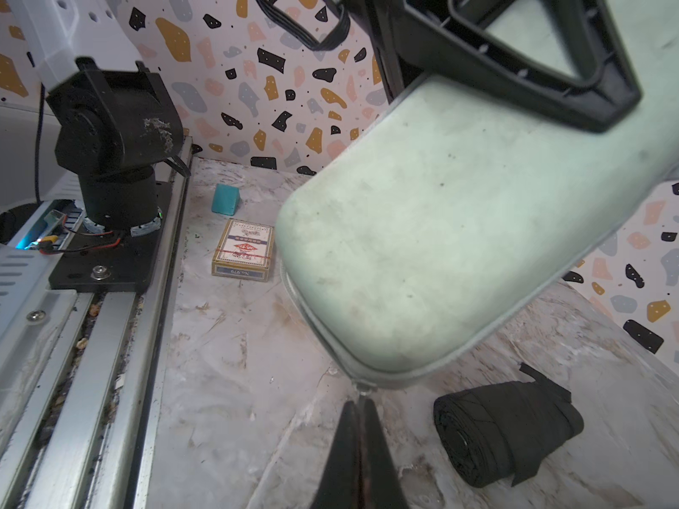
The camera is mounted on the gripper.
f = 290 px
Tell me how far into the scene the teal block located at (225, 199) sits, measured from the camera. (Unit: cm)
Around 42.2 centimeters.
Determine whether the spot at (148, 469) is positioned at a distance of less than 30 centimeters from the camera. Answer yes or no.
Yes.
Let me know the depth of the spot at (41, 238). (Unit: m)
Around 0.297 meters.
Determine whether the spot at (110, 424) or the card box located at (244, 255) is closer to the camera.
The spot at (110, 424).
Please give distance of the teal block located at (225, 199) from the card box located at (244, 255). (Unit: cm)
Around 12.5 centimeters.
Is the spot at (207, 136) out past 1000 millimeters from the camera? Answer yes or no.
No.
